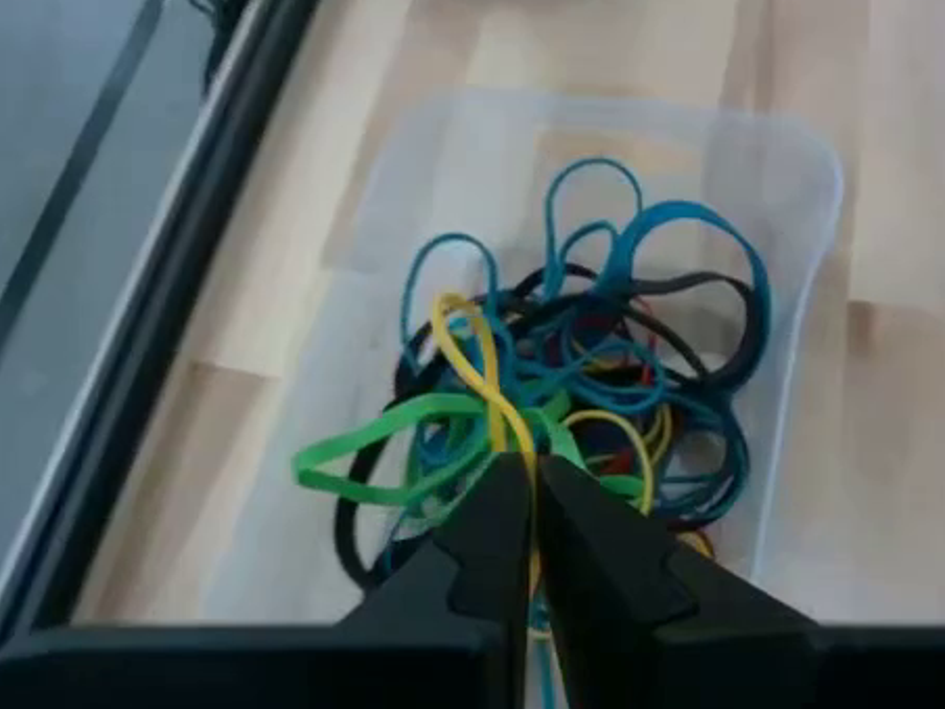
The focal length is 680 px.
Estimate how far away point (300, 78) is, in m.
0.350
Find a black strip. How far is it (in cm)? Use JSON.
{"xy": [44, 582], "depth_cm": 26.3}
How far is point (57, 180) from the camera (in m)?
1.594
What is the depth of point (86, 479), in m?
0.274
